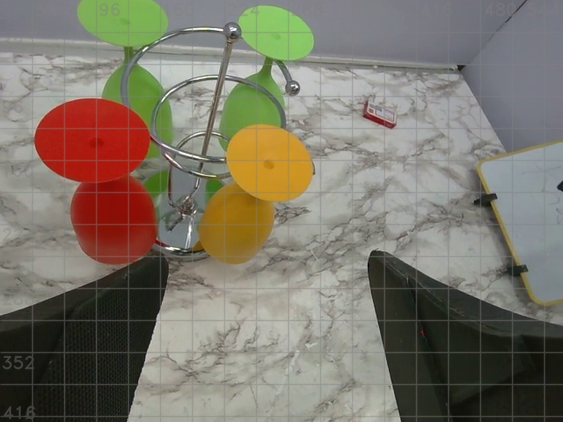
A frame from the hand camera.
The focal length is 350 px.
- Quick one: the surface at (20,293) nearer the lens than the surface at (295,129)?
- Yes
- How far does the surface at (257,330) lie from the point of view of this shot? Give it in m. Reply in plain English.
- The surface at (257,330) is at a depth of 0.463 m.
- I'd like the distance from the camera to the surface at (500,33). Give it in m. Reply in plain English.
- Along the camera's viewing axis, the surface at (500,33) is 0.833 m out.
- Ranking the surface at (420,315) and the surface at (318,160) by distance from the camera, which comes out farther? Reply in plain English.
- Of the surface at (420,315) and the surface at (318,160), the camera is farther from the surface at (318,160).
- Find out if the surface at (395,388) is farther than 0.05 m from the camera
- Yes
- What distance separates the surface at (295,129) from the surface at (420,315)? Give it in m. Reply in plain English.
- In the real scene, the surface at (295,129) and the surface at (420,315) are separated by 0.569 m, point to point.
